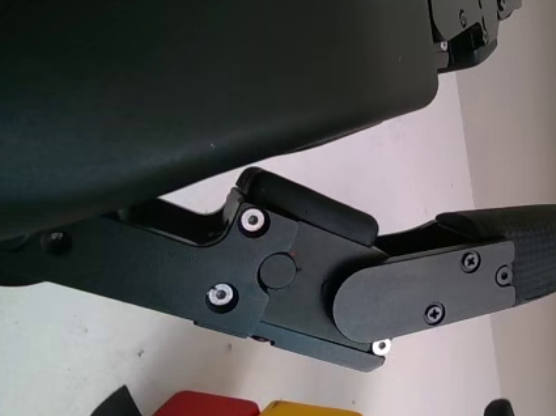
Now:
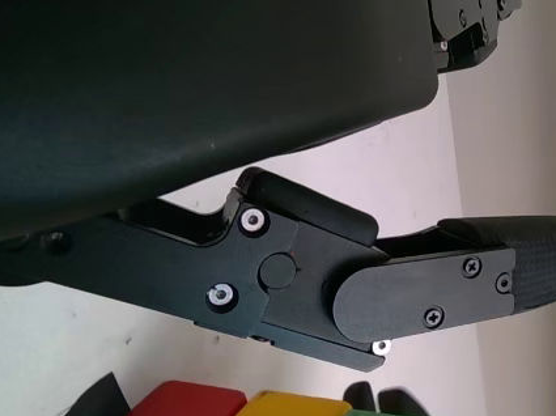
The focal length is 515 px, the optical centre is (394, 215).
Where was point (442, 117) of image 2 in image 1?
[452, 113]
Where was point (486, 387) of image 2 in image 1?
[501, 383]
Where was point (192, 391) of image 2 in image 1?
[205, 403]
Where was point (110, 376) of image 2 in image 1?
[123, 389]
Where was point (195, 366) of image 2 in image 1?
[208, 376]
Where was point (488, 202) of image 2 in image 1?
[500, 197]
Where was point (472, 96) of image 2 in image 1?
[482, 91]
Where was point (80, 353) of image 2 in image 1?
[93, 368]
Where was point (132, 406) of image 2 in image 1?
out of view
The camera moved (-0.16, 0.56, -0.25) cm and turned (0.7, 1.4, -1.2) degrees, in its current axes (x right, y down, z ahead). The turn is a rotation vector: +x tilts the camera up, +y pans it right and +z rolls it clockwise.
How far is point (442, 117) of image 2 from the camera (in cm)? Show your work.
Same point in image 1: (452, 113)
Lens distortion: small
With the camera's turn undone = (452, 113) rotated by (-0.7, -1.4, 1.2) degrees = (441, 121)
Shift in y = 121 - 117 = 4 px, too small to triangulate
Depth by eye ~ 55.6 cm
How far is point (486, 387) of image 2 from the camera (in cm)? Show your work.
Same point in image 1: (501, 383)
Lens distortion: small
With the camera's turn undone = (501, 383) rotated by (-0.7, -1.4, 1.2) degrees = (485, 391)
Shift in y = 391 - 387 = 4 px, too small to triangulate
Depth by eye ~ 72.5 cm
